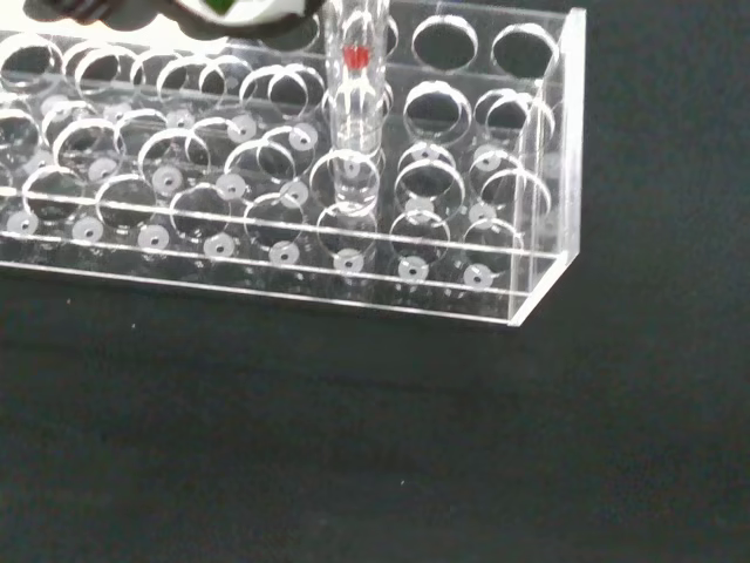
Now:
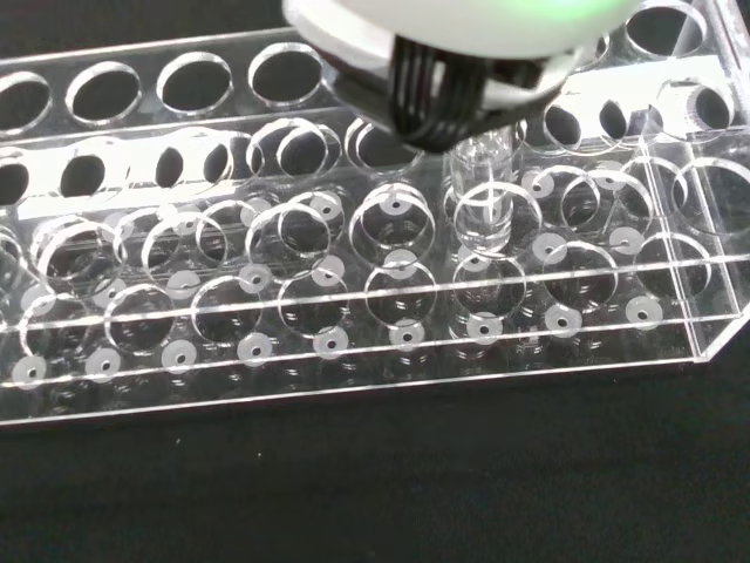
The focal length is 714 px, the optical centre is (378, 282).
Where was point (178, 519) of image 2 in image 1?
[61, 362]
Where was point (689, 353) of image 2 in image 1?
[505, 317]
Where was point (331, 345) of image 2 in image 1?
[219, 250]
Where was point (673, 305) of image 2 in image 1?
[499, 277]
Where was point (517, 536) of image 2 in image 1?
[328, 429]
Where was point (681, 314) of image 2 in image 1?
[505, 286]
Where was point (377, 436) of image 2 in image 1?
[239, 331]
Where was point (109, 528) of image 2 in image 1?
[2, 358]
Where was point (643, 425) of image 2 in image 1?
[451, 365]
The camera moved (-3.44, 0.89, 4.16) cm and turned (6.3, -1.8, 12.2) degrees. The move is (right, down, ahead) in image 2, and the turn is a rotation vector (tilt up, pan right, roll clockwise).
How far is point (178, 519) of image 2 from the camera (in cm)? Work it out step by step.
Match in image 1: (61, 362)
Lens distortion: small
With the camera's turn undone = (61, 362) rotated by (-6.3, 1.8, -12.2) degrees = (113, 505)
Shift in x = 113 − 178 = -65 px
Pixels from centre = 113 − 378 = -265 px
Depth = (focal length × move right − pixels from centre × move ahead) / shift = (714 × (-3.44) − (-265) × 4.16) / (-65) = (-2456.16 − (-1102.4)) / (-65) = -1353.76 / (-65) = 20.8 cm
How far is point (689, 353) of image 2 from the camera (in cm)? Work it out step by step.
Match in image 1: (505, 317)
Lens distortion: small
With the camera's turn undone = (505, 317) rotated by (-6.3, 1.8, -12.2) degrees = (542, 366)
Shift in x = 542 − 689 = -147 px
Pixels from centre = 542 − 378 = 164 px
Depth = (focal length × move right − pixels from centre × move ahead) / shift = (714 × (-3.44) − 164 × 4.16) / (-147) = (-2456.16 − 682.24) / (-147) = -3138.4 / (-147) = 21.3 cm
